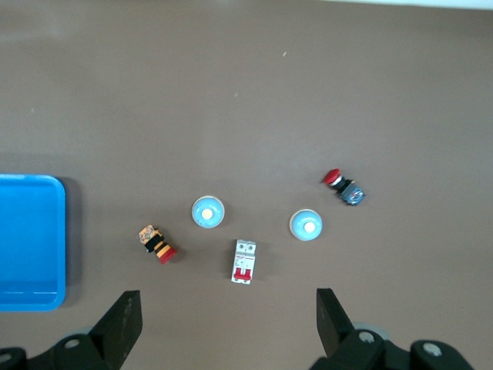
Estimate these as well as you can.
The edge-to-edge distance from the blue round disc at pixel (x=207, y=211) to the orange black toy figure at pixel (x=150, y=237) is 6.7 cm.
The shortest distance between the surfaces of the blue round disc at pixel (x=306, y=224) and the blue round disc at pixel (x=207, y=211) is 13.1 cm.
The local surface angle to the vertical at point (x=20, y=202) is 89 deg.
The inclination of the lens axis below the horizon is 88 deg.
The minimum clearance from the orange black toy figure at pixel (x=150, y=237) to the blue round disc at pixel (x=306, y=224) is 22.7 cm.
